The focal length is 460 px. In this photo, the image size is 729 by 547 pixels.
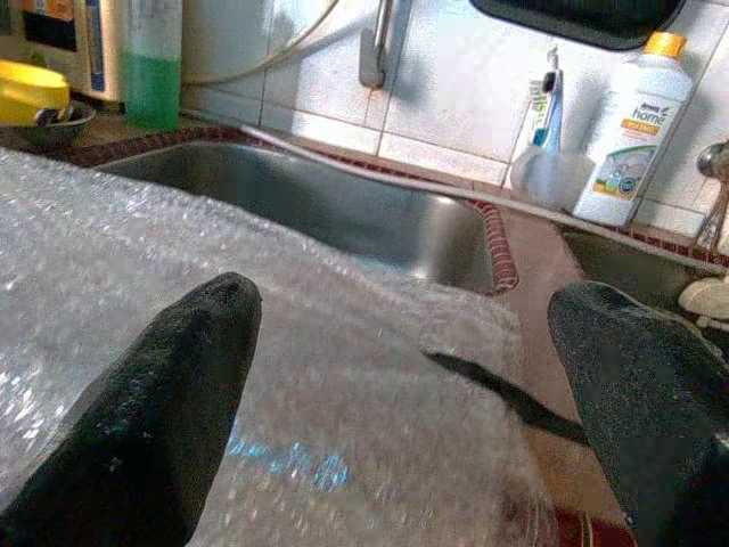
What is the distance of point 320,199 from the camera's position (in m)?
0.639

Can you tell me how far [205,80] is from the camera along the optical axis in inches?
27.35

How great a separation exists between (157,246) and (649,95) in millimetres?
555

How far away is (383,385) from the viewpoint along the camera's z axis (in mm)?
197

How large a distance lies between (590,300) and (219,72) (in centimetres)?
72.1

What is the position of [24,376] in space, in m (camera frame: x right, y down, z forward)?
(-0.127, 0.041, 0.171)

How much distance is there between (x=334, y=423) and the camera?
17.5 cm

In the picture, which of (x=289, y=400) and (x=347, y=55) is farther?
(x=347, y=55)

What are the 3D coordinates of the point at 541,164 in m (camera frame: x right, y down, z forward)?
(0.216, -0.124, 0.550)

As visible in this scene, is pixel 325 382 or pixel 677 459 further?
pixel 325 382

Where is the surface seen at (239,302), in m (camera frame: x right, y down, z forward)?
(-0.024, 0.007, 0.090)

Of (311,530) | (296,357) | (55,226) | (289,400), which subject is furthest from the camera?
(55,226)

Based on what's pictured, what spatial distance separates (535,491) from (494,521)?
24 mm

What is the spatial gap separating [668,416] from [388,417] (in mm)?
127

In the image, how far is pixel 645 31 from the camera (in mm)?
543

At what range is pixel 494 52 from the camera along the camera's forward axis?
60.8 centimetres

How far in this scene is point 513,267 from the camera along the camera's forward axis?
40.2 cm

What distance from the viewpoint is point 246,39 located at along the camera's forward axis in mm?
666

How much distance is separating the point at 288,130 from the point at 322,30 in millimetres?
150

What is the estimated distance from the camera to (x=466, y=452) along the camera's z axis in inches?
6.95

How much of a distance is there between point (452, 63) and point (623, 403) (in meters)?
0.631

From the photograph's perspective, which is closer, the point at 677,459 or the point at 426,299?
the point at 677,459

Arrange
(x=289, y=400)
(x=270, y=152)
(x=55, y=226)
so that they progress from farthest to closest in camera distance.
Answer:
(x=270, y=152) > (x=55, y=226) > (x=289, y=400)
